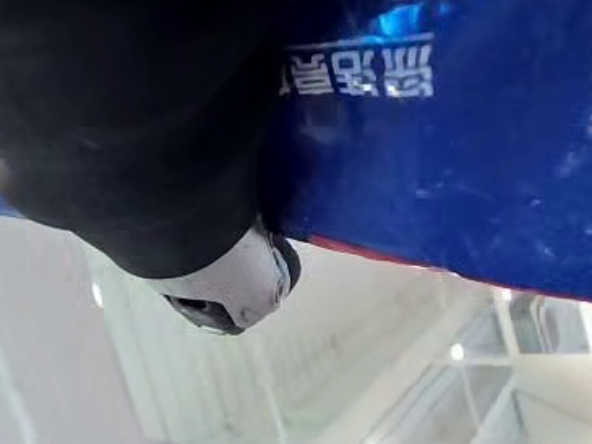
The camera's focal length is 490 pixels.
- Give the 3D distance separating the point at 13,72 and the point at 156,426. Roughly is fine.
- 627 millimeters
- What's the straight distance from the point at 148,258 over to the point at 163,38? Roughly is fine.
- 39 millimeters
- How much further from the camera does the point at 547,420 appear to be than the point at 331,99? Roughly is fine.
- 258 millimeters
